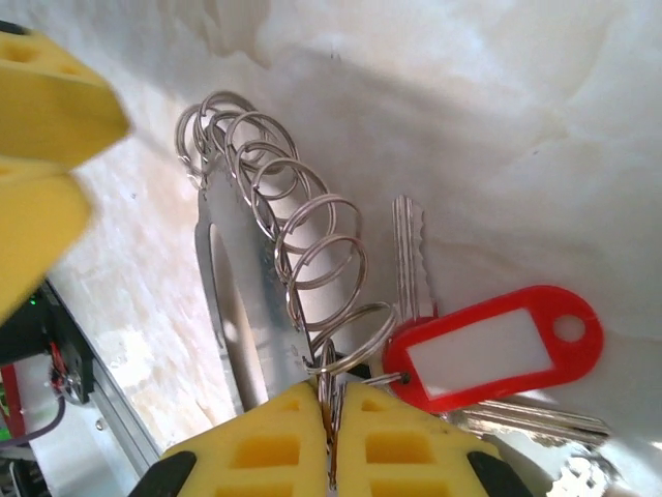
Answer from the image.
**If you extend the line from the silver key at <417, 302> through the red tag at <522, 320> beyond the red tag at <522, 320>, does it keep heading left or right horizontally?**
right

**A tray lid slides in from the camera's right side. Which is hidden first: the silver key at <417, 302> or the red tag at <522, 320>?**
the red tag

